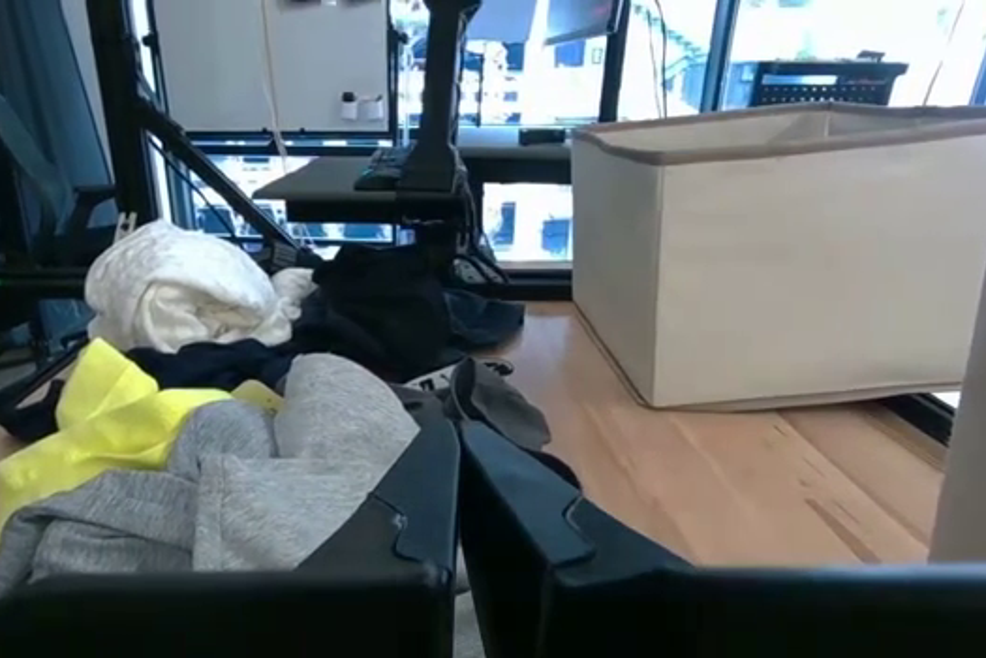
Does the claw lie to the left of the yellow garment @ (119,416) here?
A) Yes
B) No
B) No
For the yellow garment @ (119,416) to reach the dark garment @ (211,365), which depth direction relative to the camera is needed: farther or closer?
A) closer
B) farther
B) farther
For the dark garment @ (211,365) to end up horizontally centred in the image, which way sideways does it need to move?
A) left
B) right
B) right
